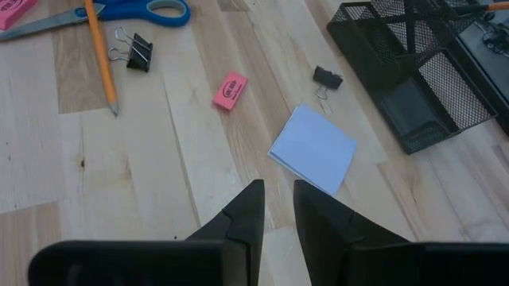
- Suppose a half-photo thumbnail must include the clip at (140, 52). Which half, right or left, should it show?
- Left
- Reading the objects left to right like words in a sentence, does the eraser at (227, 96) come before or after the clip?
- After
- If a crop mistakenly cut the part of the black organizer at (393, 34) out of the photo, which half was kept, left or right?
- Left
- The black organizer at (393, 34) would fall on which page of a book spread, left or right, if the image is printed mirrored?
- Left
